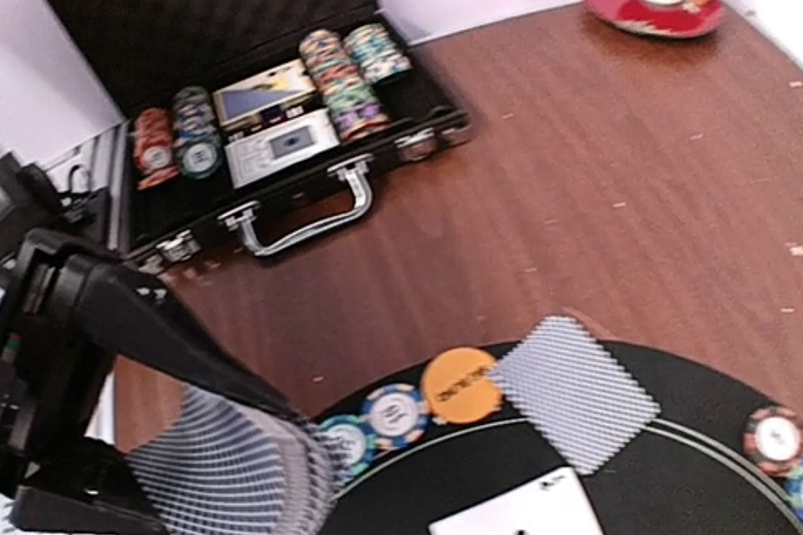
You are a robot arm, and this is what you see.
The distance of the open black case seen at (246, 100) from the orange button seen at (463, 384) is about 34.7 cm.
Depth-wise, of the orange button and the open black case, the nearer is the orange button.
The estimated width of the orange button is 4.2 cm.
